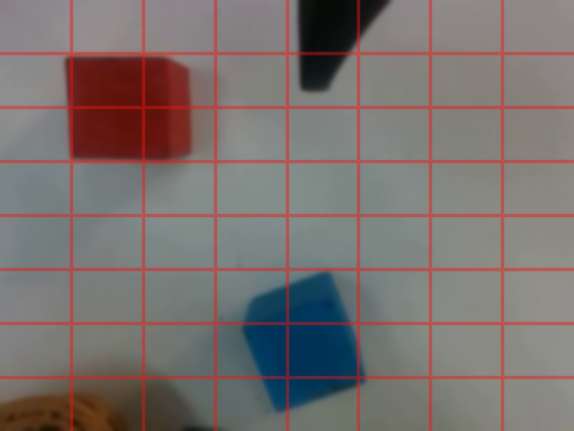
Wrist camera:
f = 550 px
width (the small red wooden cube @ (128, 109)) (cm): 7
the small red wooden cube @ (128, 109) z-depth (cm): 26
